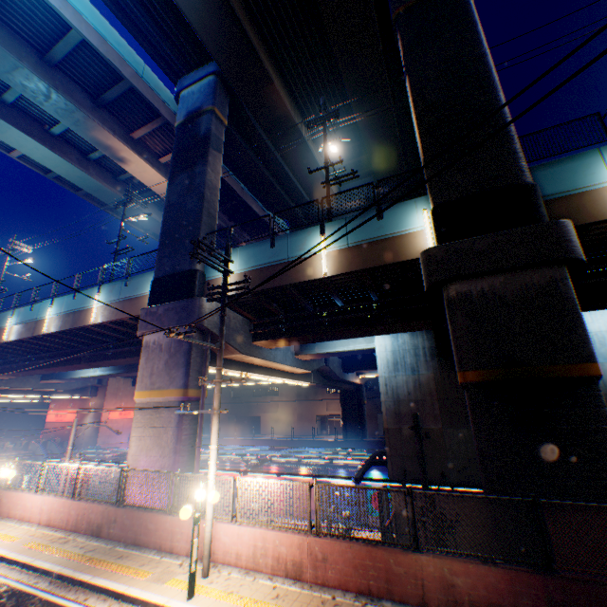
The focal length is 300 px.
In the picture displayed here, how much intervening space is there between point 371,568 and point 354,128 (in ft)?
88.4

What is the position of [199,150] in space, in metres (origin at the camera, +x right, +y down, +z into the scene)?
(-6.12, -9.03, 17.89)

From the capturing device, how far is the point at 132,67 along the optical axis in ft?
65.8

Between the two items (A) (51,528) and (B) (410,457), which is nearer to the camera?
(A) (51,528)

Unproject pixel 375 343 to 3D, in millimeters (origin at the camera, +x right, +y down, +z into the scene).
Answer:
(4675, 2631, 19812)

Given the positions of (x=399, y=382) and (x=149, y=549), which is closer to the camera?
(x=149, y=549)

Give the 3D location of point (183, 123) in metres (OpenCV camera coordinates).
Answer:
(-7.68, -11.51, 19.44)

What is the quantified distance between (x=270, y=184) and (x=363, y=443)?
1018 inches

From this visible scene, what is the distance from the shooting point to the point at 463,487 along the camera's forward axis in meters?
14.4

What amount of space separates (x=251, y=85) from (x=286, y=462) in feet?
109

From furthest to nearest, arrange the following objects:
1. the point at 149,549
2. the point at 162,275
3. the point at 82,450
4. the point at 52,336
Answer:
the point at 82,450
the point at 52,336
the point at 162,275
the point at 149,549

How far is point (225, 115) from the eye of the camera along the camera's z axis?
19.7 metres

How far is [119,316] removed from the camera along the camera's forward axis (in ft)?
57.7

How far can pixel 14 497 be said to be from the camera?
43.4 feet

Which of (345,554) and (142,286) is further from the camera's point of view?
(142,286)

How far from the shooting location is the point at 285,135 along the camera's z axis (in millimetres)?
23562

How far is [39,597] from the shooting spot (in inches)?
303

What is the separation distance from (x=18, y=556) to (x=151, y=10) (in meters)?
26.0

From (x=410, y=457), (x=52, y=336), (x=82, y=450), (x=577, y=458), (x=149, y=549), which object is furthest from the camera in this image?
(x=82, y=450)

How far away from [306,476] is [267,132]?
24.0 meters

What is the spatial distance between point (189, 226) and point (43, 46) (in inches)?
572

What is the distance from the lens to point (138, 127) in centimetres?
2319

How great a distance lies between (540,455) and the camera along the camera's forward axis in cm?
770
